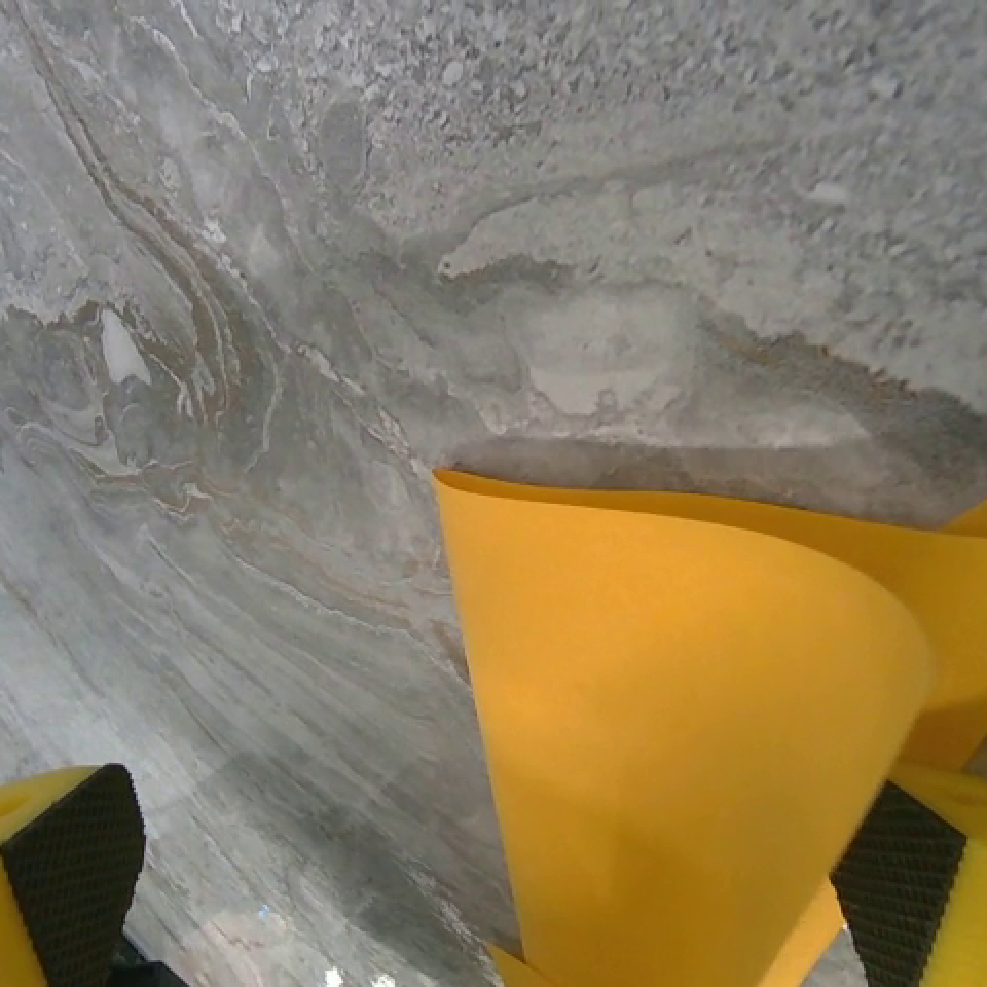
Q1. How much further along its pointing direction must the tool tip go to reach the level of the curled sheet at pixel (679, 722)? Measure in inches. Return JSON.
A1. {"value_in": 0.4}

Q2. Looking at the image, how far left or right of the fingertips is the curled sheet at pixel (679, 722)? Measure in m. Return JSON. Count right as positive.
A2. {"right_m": 0.025}

